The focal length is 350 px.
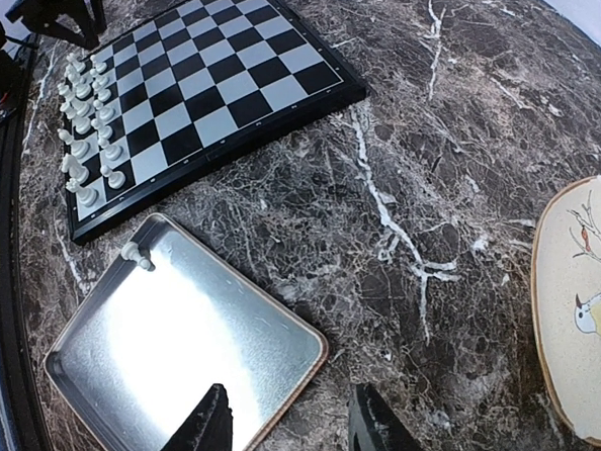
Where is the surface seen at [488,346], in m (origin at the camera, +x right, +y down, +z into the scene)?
(0.122, 0.078, 0.193)

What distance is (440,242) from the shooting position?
8.87 inches

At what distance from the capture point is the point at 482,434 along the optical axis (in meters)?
0.172

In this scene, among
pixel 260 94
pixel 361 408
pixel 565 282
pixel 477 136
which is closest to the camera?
pixel 361 408

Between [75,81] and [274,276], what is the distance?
0.330m

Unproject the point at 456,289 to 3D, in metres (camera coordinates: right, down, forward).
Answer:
(0.103, 0.042, 0.211)

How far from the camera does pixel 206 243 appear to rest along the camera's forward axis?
9.86 inches

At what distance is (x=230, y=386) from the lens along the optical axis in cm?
20.6

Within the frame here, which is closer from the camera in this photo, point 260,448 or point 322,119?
point 260,448

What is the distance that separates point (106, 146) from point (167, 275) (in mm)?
137

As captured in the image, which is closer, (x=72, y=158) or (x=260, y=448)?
(x=260, y=448)

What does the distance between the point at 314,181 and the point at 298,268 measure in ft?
0.221

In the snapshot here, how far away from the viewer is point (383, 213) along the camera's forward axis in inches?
9.42

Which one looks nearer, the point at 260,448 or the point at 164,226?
the point at 260,448

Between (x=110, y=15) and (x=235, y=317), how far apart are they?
53.0 cm

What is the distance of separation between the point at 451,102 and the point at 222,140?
197 millimetres

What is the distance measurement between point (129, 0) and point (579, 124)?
647 mm

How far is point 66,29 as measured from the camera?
0.257 meters

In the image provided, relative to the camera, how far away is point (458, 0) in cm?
32.4

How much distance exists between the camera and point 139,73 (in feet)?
1.058

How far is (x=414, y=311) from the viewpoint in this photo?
0.211 metres

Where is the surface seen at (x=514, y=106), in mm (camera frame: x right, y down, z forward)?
(192, -105, 258)

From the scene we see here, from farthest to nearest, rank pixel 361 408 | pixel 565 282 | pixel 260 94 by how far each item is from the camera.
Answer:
pixel 260 94
pixel 565 282
pixel 361 408
